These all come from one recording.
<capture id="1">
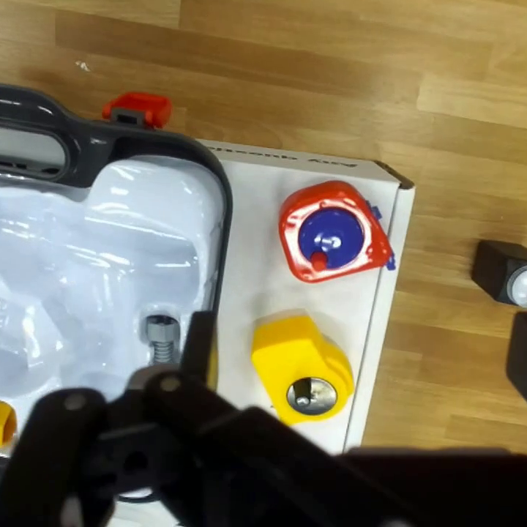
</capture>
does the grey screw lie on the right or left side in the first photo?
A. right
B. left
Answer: B
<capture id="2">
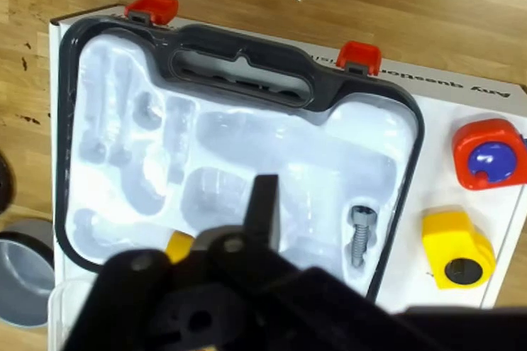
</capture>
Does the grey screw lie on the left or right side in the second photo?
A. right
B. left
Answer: A
